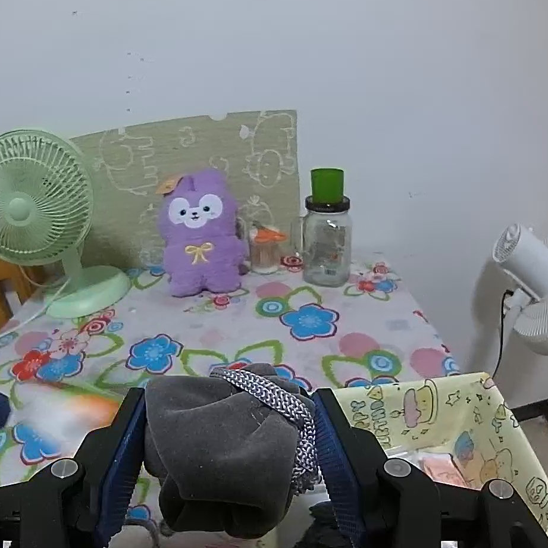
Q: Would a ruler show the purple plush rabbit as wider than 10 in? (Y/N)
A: N
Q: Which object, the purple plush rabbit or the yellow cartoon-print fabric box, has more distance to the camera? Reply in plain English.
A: Of the purple plush rabbit and the yellow cartoon-print fabric box, the one sitting further away is the purple plush rabbit.
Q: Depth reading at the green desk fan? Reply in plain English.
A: In this image, the depth of the green desk fan is roughly 17.6 in.
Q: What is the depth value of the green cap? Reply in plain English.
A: The range from the camera to the green cap is 20.4 in.
